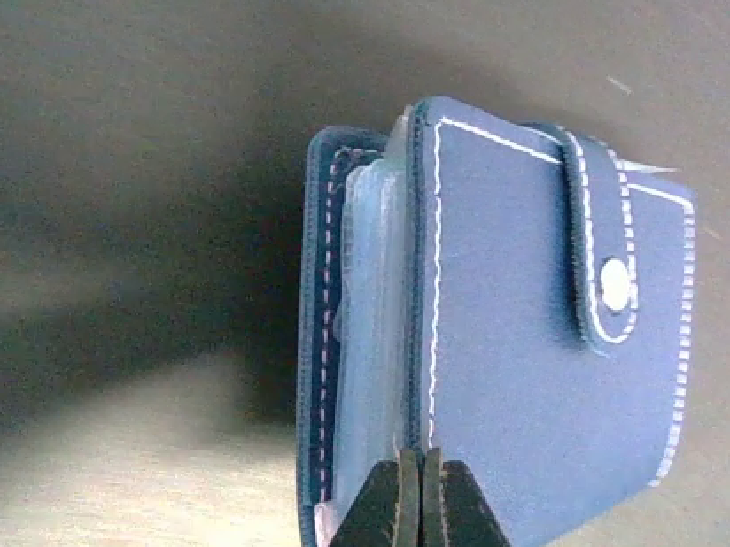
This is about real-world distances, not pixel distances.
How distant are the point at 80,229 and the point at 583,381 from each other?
3.52 inches

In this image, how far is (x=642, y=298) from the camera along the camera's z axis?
141 mm

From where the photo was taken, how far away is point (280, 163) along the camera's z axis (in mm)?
122

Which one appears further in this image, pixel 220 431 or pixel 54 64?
pixel 220 431

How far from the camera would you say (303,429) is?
0.11 metres

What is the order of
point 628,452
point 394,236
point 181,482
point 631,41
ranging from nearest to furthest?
point 394,236
point 181,482
point 628,452
point 631,41

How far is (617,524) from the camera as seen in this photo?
0.19 m

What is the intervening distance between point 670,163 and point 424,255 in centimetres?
12.0

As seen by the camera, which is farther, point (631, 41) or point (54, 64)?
point (631, 41)

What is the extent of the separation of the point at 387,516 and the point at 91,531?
61 mm

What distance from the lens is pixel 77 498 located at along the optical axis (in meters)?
0.11

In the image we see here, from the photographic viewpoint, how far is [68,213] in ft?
0.34

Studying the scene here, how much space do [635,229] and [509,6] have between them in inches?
2.15

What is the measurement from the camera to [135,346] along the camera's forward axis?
0.368 feet

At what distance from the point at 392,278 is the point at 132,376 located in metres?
0.05

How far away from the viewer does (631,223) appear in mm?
137

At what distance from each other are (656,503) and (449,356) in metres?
0.14

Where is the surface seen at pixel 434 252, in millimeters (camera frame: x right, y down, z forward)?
(10, -3, 96)

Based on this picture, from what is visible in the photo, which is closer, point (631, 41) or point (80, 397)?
point (80, 397)

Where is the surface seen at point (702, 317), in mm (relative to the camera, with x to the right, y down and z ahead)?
(102, 13, 203)

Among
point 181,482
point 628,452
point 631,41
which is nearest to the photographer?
point 181,482

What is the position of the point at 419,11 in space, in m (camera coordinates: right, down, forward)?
(0.011, -0.051, 0.134)

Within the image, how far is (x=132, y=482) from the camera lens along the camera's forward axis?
0.376 ft
